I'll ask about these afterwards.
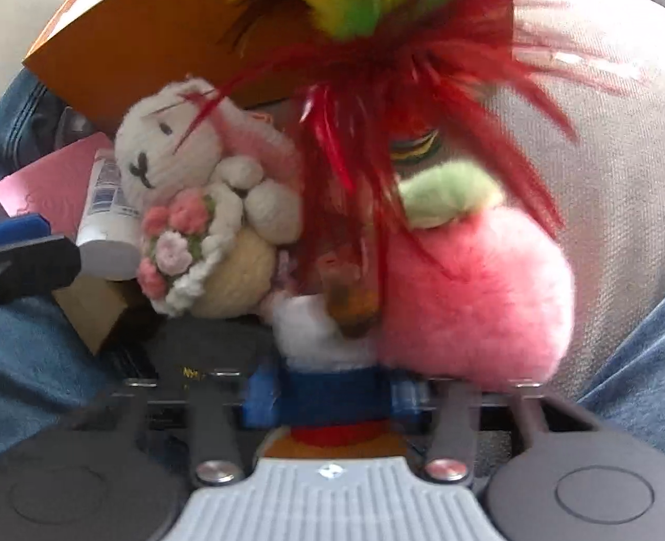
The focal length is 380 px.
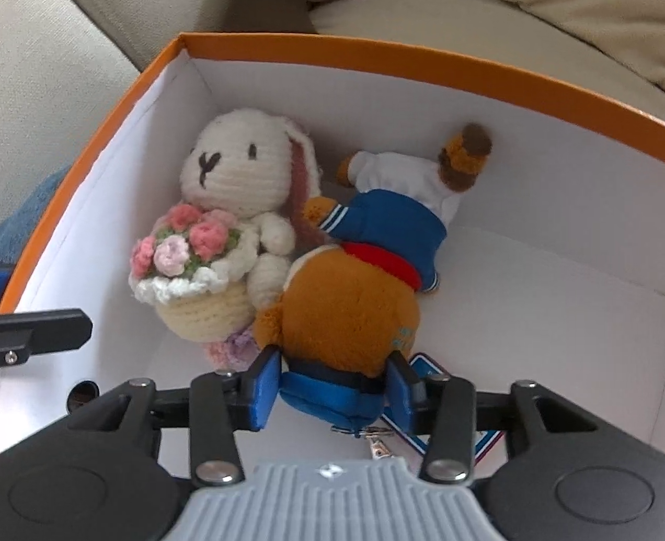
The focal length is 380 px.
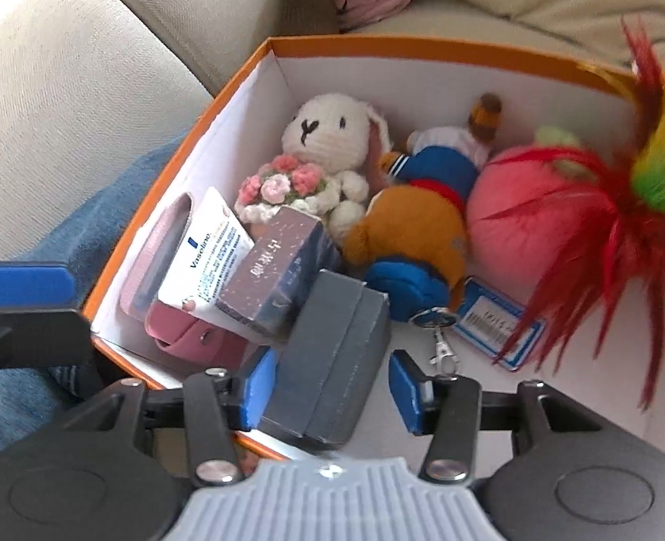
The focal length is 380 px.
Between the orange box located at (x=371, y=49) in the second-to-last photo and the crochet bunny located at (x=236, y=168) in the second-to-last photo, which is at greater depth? The crochet bunny.
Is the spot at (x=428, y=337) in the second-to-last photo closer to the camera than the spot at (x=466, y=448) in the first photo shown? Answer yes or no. No.
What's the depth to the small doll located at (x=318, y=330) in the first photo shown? 11.2cm.
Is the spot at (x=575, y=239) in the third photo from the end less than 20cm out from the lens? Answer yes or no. Yes.
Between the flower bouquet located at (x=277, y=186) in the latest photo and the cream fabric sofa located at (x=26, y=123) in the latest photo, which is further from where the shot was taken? The cream fabric sofa.
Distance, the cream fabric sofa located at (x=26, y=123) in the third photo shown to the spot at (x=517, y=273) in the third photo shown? 41.2cm.
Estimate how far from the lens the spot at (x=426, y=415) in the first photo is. 8.6cm.
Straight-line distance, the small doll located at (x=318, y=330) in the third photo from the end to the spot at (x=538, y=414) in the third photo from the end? 6.4cm.
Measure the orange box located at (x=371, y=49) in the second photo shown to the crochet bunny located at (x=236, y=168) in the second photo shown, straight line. 7.5cm.
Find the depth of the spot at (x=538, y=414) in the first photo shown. 7.4cm.
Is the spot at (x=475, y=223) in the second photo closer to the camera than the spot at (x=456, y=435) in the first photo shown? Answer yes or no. No.
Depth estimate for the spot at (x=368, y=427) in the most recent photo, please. 20.8cm.
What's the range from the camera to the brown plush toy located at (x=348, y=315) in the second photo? 14.9cm.
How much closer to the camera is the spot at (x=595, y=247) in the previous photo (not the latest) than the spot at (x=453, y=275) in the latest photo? 4.1cm.
